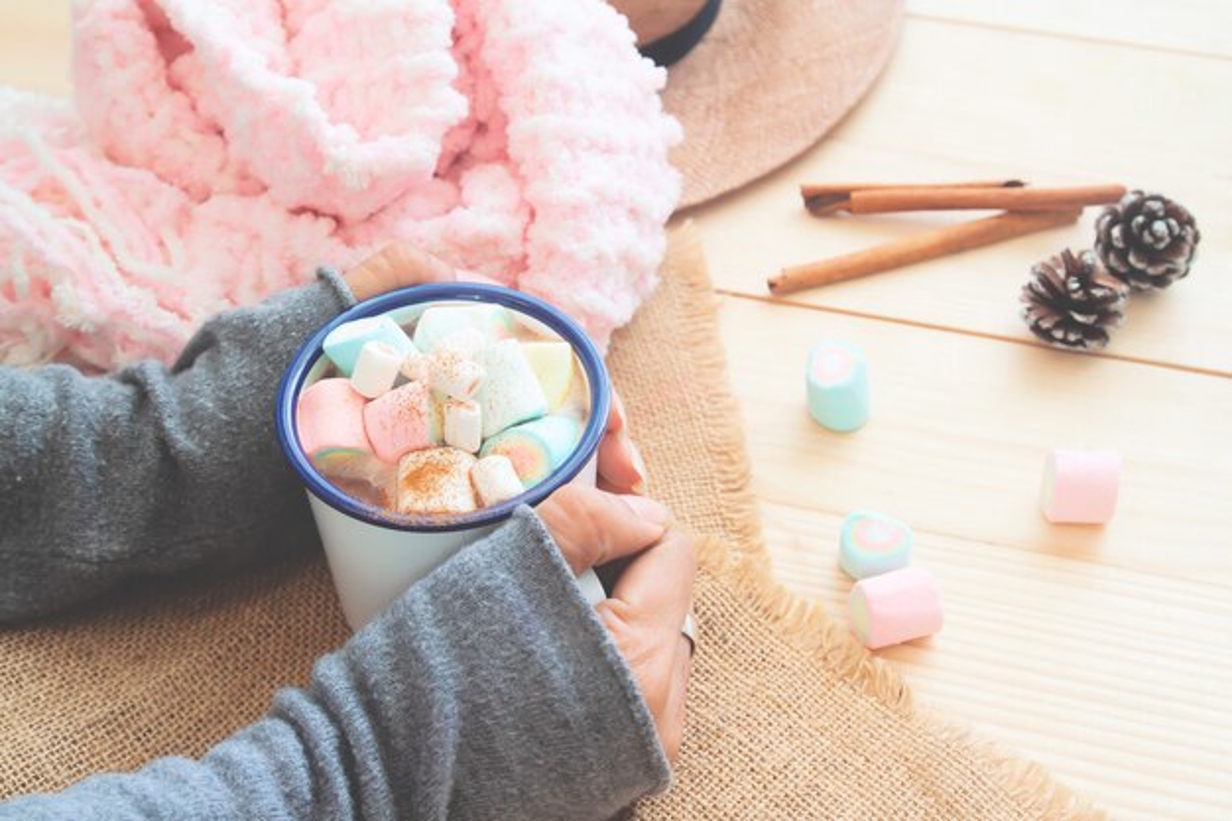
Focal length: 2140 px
Ignore everything else; how wide is the pine cone near (1146, 241), in metres?
0.034
Which one is closer to the lens, the white enamel mug or the pine cone near (1146, 241), in this image?
white enamel mug
Is the white enamel mug more than 0.05 meters in width? Yes or no?
yes
For the brown pine cone near (1073, 302), is its width over 0.05 meters? Yes or no?
no
The length of the pastel marshmallow near (536, 445) is what, in metres?
0.027
Measure the cinnamon stick near (920, 249) for me, longest side. (in metres)
0.108
Range to the cinnamon stick near (920, 249), in metres?
0.724
